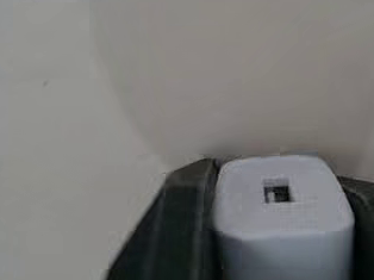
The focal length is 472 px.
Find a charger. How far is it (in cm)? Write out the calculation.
Pixel: (282, 263)
Opposite edges: (222, 279), (350, 279)
Apparent size = 350 - 222 = 128 px
Real size: about 2.1 cm
Distance from the camera = focal length * real size / apparent size = 472 * 2.1 / 128 = 7.7 cm
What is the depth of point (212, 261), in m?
0.074
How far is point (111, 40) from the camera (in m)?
0.096
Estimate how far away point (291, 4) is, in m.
0.093
